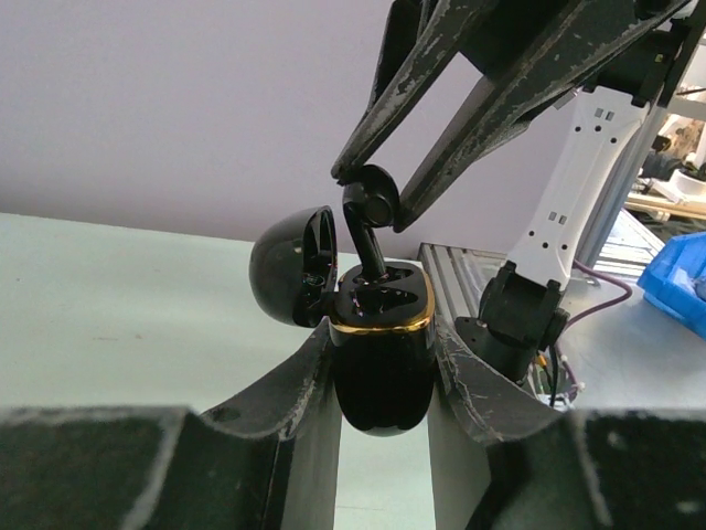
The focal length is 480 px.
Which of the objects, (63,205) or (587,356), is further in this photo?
(63,205)

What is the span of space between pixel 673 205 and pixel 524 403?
1437mm

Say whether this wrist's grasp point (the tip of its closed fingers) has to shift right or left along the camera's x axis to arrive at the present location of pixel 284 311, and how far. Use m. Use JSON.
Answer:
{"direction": "left", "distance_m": 0.025}

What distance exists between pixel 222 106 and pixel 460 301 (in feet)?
1.458

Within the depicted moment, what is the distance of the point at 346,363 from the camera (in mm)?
106

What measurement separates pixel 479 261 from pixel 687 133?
0.874m

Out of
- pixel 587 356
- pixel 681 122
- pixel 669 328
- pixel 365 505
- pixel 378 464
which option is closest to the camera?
pixel 365 505

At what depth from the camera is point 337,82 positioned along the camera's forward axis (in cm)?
68.2

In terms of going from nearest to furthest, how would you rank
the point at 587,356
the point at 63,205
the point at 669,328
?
the point at 587,356 < the point at 669,328 < the point at 63,205

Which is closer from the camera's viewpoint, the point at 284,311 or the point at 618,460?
the point at 618,460

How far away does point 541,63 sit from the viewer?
0.363 feet

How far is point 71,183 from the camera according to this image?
2.471 ft

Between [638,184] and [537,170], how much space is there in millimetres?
741

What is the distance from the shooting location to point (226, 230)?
800 millimetres

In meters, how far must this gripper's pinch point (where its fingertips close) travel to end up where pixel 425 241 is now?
0.688

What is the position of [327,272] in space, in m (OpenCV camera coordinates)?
(-0.006, 0.002, 0.116)

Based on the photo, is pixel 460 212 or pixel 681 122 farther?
pixel 681 122

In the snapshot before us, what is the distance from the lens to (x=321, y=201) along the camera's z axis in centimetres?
77.8

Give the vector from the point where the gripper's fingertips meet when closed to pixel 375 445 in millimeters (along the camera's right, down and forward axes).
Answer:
(11, 152, 300)

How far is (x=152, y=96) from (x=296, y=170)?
22.1 centimetres

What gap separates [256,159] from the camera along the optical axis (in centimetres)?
73.9

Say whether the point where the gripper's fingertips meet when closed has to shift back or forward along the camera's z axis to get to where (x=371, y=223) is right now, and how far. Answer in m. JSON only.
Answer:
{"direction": "back", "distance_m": 0.032}

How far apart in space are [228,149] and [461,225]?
39.7 cm

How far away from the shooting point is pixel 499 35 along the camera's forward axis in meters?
0.119

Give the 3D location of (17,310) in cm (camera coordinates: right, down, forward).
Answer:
(-37.0, 5.1, 55.6)

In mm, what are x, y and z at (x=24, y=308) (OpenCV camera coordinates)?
(-365, 49, 559)

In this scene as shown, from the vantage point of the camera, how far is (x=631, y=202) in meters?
1.237
